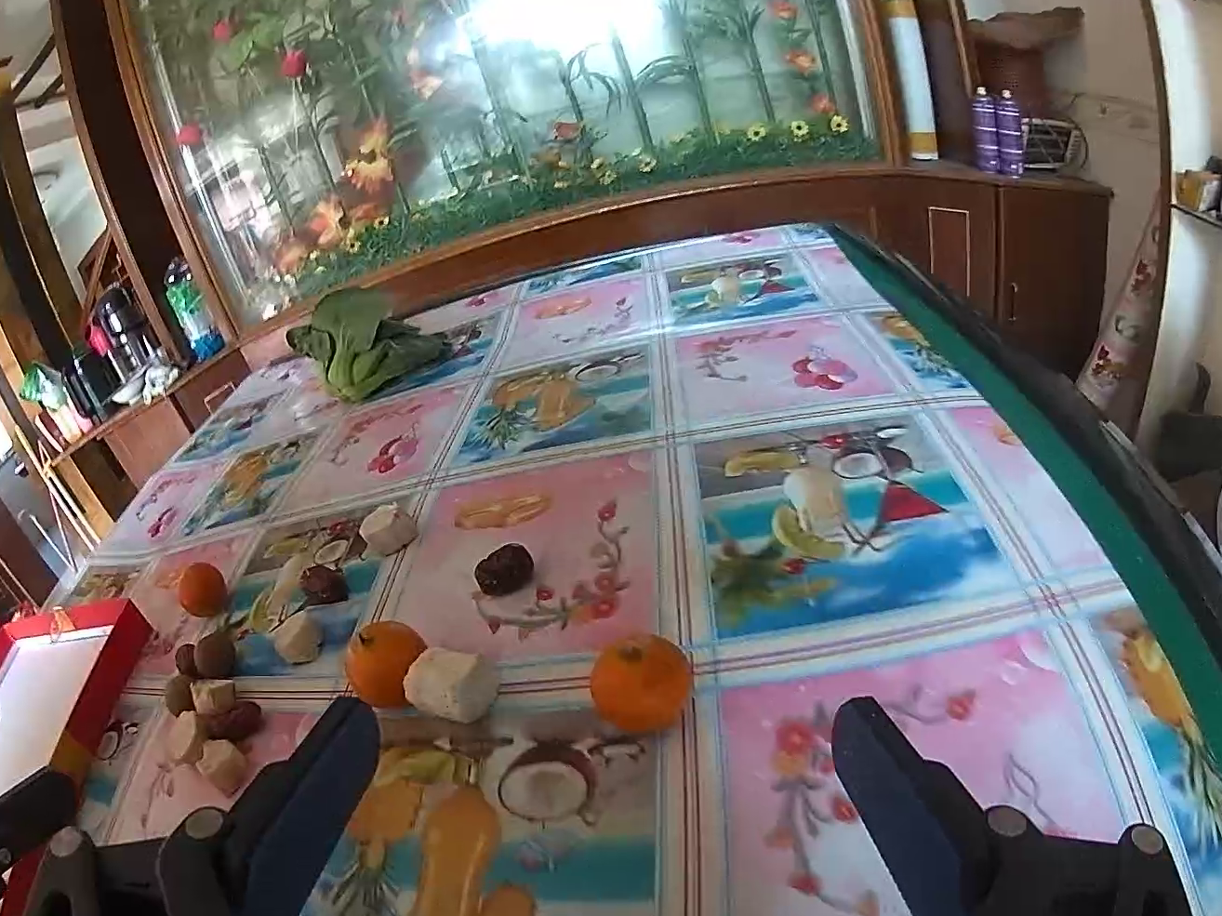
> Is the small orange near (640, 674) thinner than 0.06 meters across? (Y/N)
Y
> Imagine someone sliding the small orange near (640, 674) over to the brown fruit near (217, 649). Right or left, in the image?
left
